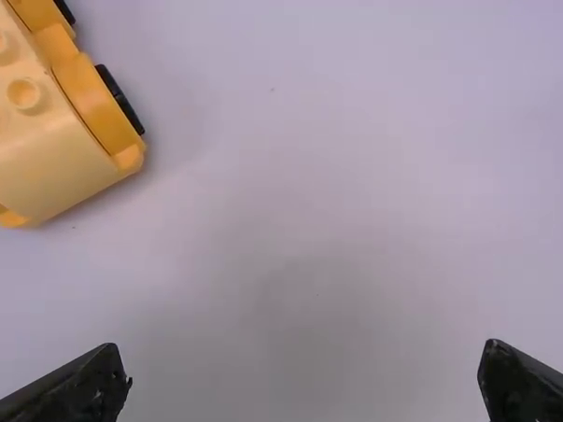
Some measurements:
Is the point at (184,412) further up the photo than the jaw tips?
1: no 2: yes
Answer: 1
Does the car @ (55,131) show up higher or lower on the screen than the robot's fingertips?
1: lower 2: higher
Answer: 2
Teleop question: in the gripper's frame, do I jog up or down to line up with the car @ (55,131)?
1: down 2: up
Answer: 2
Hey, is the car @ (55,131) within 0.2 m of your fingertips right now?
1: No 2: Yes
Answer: 2
